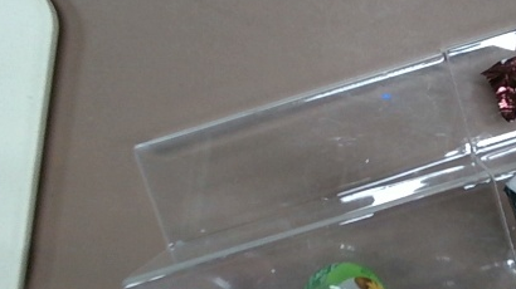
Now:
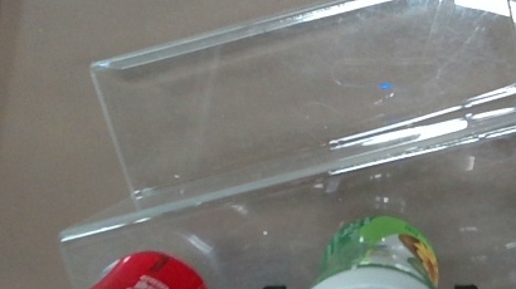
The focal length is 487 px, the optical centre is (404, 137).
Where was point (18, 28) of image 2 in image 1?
[74, 119]
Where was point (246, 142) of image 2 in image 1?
[255, 201]
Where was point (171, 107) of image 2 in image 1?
[195, 176]
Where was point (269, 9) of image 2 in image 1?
[270, 96]
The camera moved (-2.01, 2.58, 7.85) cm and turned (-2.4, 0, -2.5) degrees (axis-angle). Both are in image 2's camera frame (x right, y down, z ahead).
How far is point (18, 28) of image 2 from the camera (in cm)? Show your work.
Match in image 1: (74, 119)
Lens distortion: too large to triangulate
Depth by eye ≈ 28.9 cm
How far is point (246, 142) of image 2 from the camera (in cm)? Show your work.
Match in image 1: (255, 201)
Lens distortion: small
Corrected for the turn = (255, 201) rotated by (2.4, 0, 2.5) degrees = (253, 174)
Disparity in y = 174 − 142 = 32 px
Pixels from centre = 174 − 137 = 37 px
Depth = (focal length × move down − pixels from centre × move ahead) / disparity = (487 × 2.58 − 37 × 7.85) / 32 = (1256.46 − 290.45) / 32 = 966.01 / 32 = 30.2 cm
